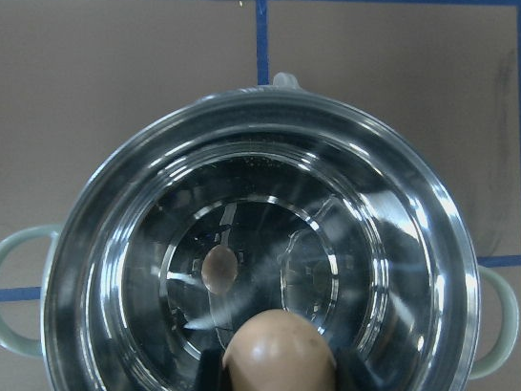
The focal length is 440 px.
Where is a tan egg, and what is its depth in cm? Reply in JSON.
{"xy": [218, 270], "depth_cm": 32.6}
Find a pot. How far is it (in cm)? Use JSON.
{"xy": [342, 233], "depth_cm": 32.2}
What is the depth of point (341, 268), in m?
0.327
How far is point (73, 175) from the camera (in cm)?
34.9
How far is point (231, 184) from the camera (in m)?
0.312
